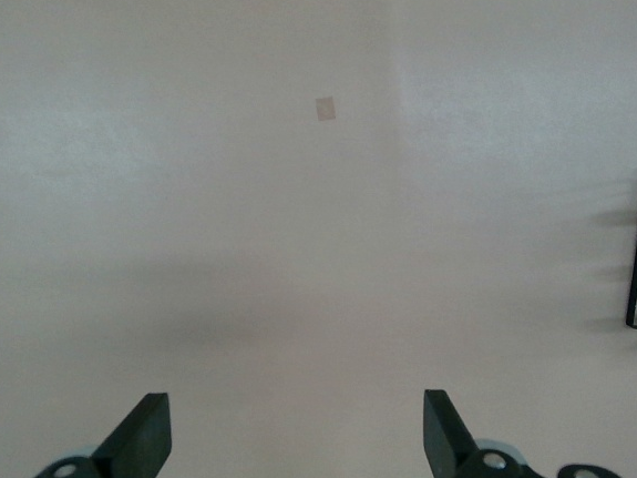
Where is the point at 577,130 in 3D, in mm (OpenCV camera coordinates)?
(348, -146, 566)

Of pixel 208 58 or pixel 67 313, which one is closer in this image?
pixel 208 58

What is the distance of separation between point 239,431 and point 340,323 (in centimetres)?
22.6

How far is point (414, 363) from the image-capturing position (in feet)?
2.02

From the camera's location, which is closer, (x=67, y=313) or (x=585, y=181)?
(x=585, y=181)

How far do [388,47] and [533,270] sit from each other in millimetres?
364

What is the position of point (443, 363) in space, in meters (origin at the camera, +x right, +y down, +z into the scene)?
(0.180, 0.179, 0.615)

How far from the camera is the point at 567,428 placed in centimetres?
62.0

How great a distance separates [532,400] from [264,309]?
412 millimetres

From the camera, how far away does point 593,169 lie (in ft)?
1.88

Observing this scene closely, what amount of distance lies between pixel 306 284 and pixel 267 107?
0.25m

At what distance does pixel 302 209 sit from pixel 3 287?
17.82 inches

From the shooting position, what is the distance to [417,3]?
0.55 metres

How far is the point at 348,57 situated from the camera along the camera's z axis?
1.858 feet

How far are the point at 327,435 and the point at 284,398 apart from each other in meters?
0.09

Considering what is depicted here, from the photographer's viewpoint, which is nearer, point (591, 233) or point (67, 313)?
point (591, 233)

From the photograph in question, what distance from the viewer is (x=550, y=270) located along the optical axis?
1.942 feet

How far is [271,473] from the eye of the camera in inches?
25.54

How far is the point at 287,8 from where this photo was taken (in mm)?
561

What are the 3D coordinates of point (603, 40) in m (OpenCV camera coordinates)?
(0.373, -0.260, 0.550)

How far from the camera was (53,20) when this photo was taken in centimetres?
57.6
